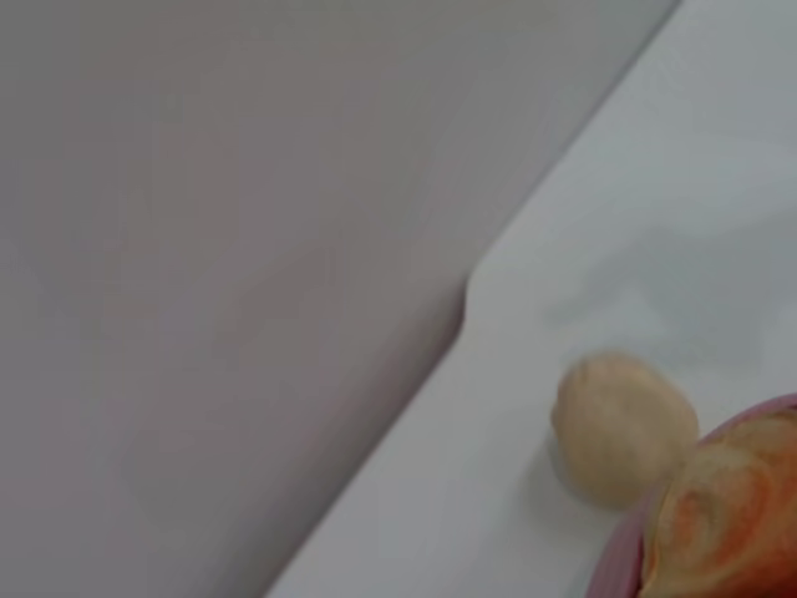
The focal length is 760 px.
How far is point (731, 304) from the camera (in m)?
0.39
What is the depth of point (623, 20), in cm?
52.5
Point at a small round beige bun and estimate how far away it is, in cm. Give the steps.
Pixel: (627, 429)
Opposite edges: (569, 472), (664, 377)
Size in pixels = √((664 − 569)² + (472 − 377)²) = 134 px
Physical size ≈ 5.5 cm
Distance from the camera = focal length × physical size / size in pixels = 760 × 5.5 / 134 = 31.2 cm
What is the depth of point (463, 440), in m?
0.39
